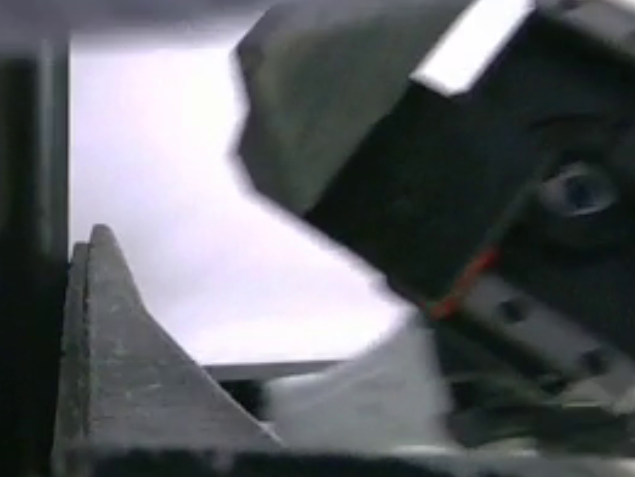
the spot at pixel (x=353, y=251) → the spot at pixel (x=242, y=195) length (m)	0.49
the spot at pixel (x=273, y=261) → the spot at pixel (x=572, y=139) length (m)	0.51
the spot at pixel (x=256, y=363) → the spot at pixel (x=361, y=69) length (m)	0.55
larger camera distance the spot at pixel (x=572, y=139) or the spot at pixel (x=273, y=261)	spot at pixel (x=273, y=261)
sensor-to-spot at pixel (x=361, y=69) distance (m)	0.24
